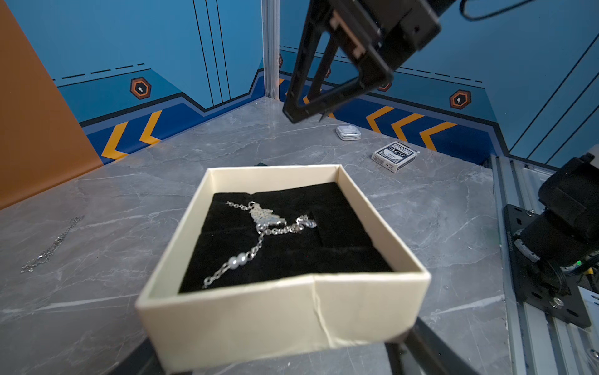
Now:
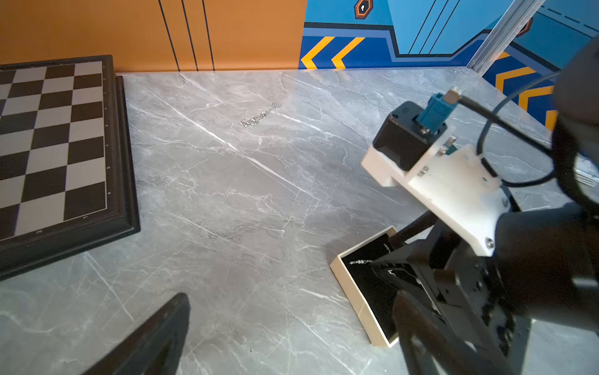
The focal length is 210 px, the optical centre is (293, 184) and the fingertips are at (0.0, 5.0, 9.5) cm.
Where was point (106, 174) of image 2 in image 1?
out of view
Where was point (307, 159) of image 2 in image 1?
[133, 256]
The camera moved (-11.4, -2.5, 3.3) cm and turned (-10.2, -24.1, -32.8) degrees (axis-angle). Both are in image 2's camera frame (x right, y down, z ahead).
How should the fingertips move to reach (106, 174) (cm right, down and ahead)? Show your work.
In image 1: out of view, so can't triangulate
Depth by eye ≈ 23.7 cm
Right of the camera = (x - centre x) · depth / focal length = (106 - 293) · 23.7 / 210 = -21.1 cm
Down from the camera = (y - centre y) · depth / focal length = (174 - 184) · 23.7 / 210 = -1.1 cm
From the fingertips = (right, down, depth) - fingertips = (-21.1, -1.1, 23.7) - (0.0, 5.0, 9.5) = (-21.1, -6.1, 14.2) cm
Between the fingers? no
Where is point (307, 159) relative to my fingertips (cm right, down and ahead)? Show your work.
In image 1: (133, 256)
Lens distortion: small
Without the rotation = (133, 256) rotated by (10.2, 24.1, 32.8) degrees = (241, 152)
Disparity in x = 241 - 307 = -66 px
Pixels from centre = 241 - 293 = -52 px
Depth = (focal length · move right - pixels from centre · move ahead) / disparity = (210 · (-11.4) - (-52) · 3.3) / (-66) = (-2394 - (-171.6)) / (-66) = -2222.4 / (-66) = 33.7 cm
Right of the camera ≈ 2.3 cm
Down from the camera ≈ -3.6 cm
From the fingertips = (right, down, depth) - fingertips = (2.3, -3.6, 33.7) - (0.0, 5.0, 9.5) = (2.3, -8.6, 24.2) cm
Between the fingers? no
